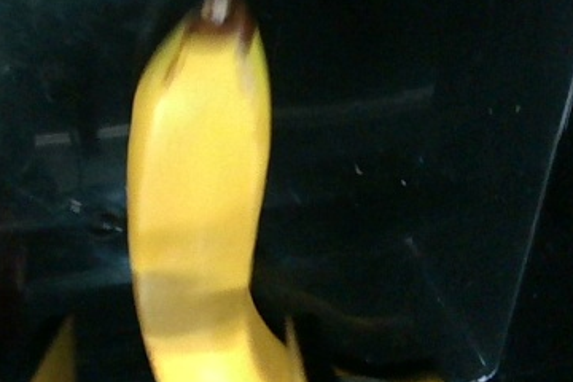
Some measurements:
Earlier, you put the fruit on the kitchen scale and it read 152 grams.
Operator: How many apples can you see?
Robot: None.
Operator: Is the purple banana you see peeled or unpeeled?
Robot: It's unpeeled, but yellow, not purple.
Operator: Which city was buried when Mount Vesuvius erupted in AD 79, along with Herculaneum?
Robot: The Roman city of Pompeii was buried along with Herculaneum.
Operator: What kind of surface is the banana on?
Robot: The banana is on a dark, shiny surface.
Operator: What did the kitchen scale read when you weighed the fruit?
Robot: 152 grams.
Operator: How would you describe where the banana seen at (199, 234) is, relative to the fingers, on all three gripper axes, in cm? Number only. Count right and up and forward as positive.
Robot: 0.5, 2.8, 0.7
